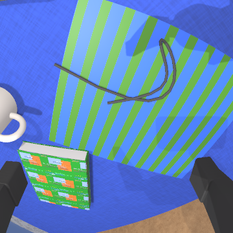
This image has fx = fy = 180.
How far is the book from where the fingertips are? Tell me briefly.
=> 27.0 cm away.
